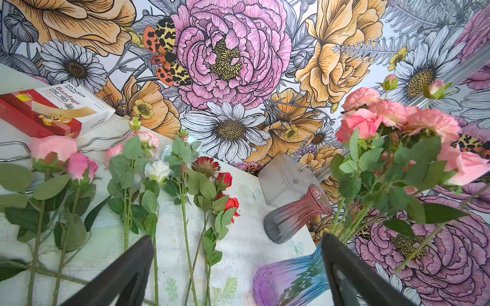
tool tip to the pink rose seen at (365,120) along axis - 10 inches
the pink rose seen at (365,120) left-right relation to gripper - right
